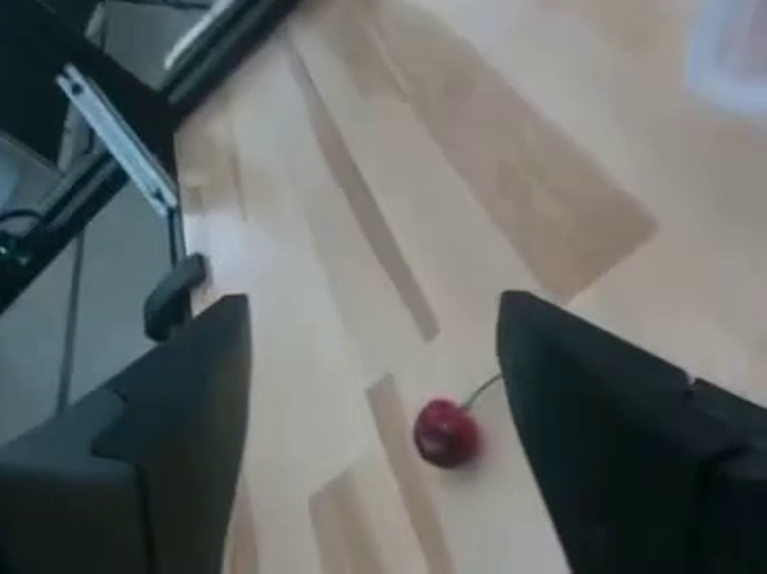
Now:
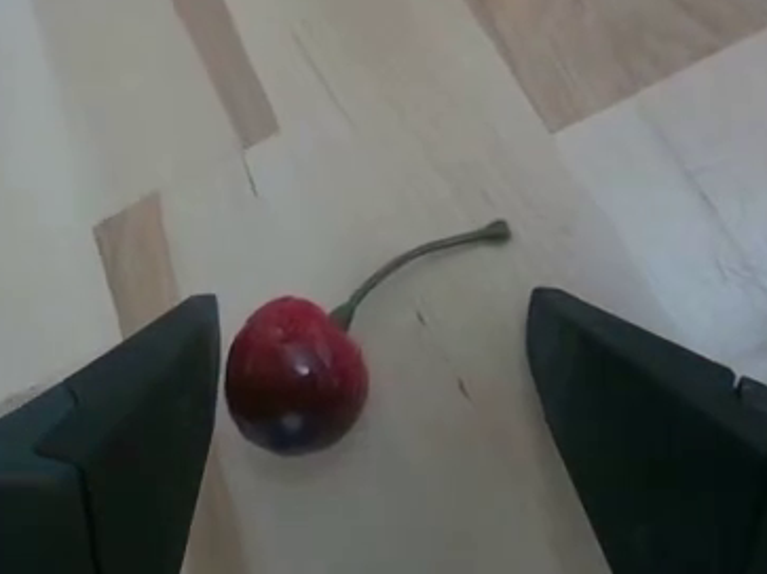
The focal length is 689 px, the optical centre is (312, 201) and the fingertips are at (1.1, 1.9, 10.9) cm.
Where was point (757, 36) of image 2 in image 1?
[645, 244]
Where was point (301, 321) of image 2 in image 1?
[444, 408]
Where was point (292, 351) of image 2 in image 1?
[437, 418]
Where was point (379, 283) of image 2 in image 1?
[483, 393]
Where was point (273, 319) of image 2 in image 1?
[433, 406]
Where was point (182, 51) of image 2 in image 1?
[397, 305]
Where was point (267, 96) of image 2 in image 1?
[434, 313]
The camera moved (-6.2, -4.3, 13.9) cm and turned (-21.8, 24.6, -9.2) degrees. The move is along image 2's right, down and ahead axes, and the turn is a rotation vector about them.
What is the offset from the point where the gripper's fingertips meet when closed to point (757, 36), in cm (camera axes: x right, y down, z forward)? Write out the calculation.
Same point in image 1: (645, 244)
Lens distortion: small
Corrected for the turn = (645, 244) rotated by (21.8, -24.6, 9.2) degrees = (341, 8)
Disparity in x = 341 - 757 = -416 px
Pixels from centre = 341 - 312 = 29 px
Depth = (focal length · move right - pixels from centre · move ahead) / disparity = (689 · (-6.2) - 29 · 13.9) / (-416) = (-4271.8 - 403.1) / (-416) = -4674.9 / (-416) = 11.2 cm
Right of the camera = (x - centre x) · depth / focal length = (757 - 312) · 11.2 / 689 = 7.2 cm
Down from the camera = (y - centre y) · depth / focal length = (36 - 201) · 11.2 / 689 = -2.7 cm
From the fingertips = (right, down, depth) - fingertips = (7.2, -2.7, 11.2) - (1.1, 1.9, 10.9) = (6.1, -4.6, 0.3) cm
Is that point where the fingertips would close? no
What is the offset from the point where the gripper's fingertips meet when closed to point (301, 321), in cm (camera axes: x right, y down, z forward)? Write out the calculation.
Same point in image 1: (444, 408)
Lens distortion: small
Corrected for the turn = (444, 408) rotated by (21.8, -24.6, 9.2) degrees = (128, 132)
Disparity in y = 132 - 321 = -189 px
Pixels from centre = 132 - 201 = -69 px
Depth = (focal length · move down - pixels from centre · move ahead) / disparity = (689 · (-4.3) - (-69) · 13.9) / (-189) = (-2962.7 - (-959.1)) / (-189) = -2003.6 / (-189) = 10.6 cm
Right of the camera = (x - centre x) · depth / focal length = (301 - 312) · 10.6 / 689 = -0.2 cm
Down from the camera = (y - centre y) · depth / focal length = (321 - 201) · 10.6 / 689 = 1.8 cm
From the fingertips = (right, down, depth) - fingertips = (-0.2, 1.8, 10.6) - (1.1, 1.9, 10.9) = (-1.3, -0.1, -0.3) cm
Is that point where the fingertips would close? yes
